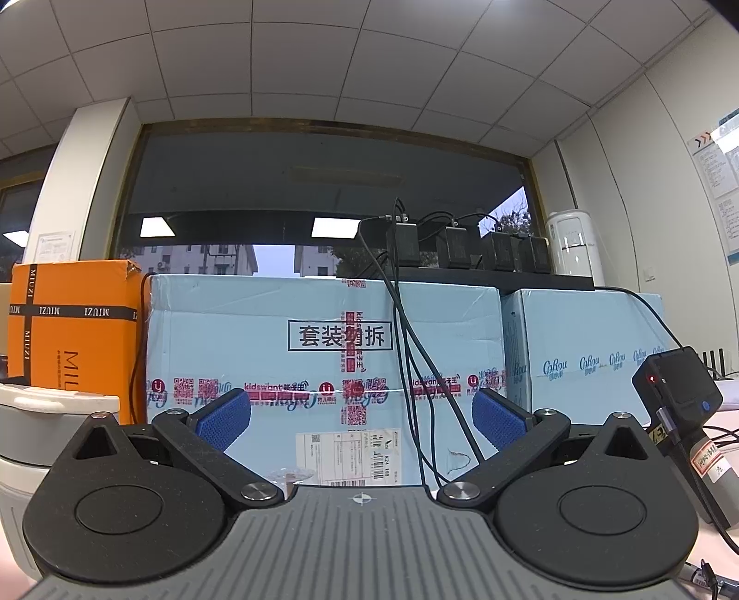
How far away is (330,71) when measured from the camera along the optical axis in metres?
1.869

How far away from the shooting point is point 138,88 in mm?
1689

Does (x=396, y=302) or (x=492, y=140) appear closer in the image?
(x=396, y=302)

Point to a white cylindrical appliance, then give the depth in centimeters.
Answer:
(575,245), 187.6 centimeters

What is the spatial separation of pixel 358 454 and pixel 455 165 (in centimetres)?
313.5

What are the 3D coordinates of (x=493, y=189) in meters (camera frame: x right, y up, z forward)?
(1.440, 1.272, 3.331)

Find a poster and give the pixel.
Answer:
(718,185)

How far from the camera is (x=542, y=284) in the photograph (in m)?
0.542

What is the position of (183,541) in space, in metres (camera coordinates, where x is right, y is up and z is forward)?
(-0.029, -0.039, 0.042)

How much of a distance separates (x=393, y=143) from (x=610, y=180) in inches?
71.73

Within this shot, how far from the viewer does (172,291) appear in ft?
1.252

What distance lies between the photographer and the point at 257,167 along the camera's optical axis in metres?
2.887

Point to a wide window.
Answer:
(324, 185)

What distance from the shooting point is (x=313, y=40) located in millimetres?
1596

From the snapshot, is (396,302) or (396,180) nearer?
(396,302)

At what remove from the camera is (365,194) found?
3447 millimetres

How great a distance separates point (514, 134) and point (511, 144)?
0.508 feet

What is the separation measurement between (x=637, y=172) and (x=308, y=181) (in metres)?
2.885

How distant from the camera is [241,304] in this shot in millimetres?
405

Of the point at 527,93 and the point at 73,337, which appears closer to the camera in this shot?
the point at 73,337
